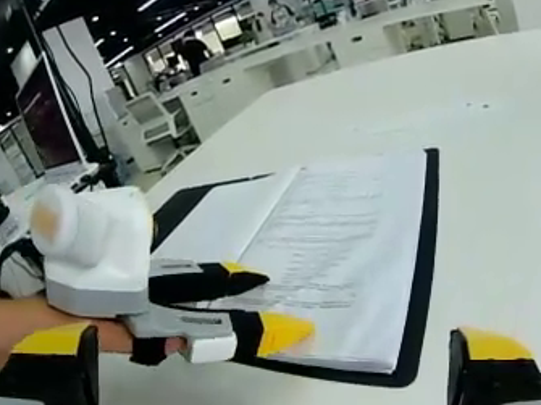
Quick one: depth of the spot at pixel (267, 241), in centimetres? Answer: 37.6 centimetres
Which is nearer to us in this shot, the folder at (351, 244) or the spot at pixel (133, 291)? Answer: The spot at pixel (133, 291)
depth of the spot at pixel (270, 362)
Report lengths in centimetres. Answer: 24.6 centimetres
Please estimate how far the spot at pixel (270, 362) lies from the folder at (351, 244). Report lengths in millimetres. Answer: 131 millimetres
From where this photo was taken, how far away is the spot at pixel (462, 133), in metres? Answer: 0.412 metres
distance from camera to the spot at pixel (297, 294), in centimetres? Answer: 28.3 centimetres
